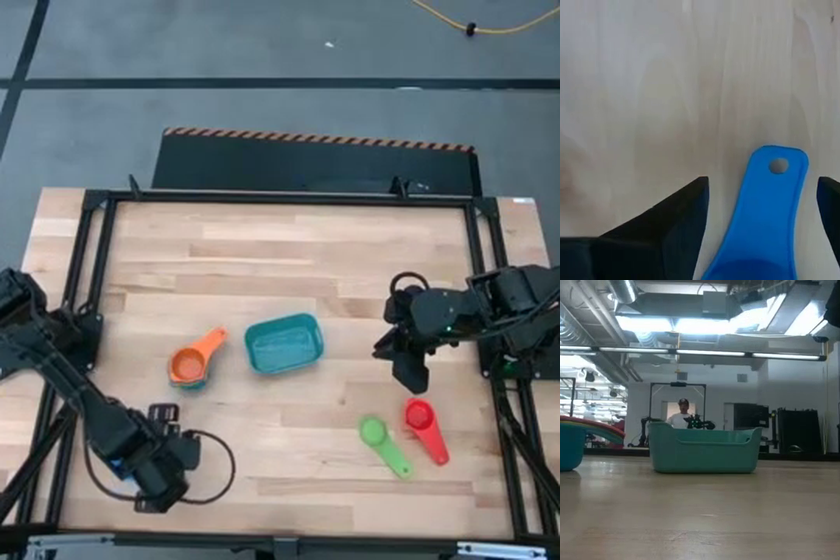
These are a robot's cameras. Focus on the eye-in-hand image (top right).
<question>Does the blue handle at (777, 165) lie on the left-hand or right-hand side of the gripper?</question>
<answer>Right</answer>
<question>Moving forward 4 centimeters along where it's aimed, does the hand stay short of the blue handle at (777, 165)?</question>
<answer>Nope</answer>
